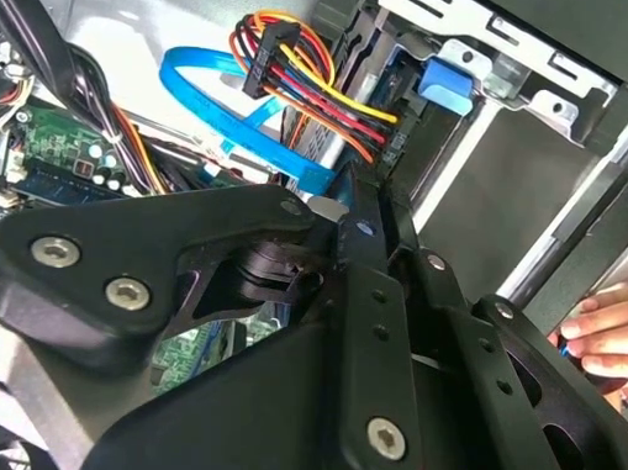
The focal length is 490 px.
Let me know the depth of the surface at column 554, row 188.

About 0.188 m.

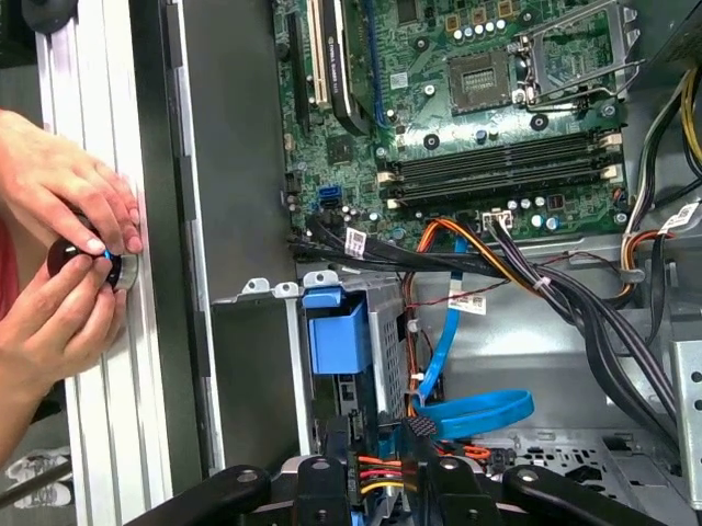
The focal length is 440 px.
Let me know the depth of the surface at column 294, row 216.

About 0.360 m.

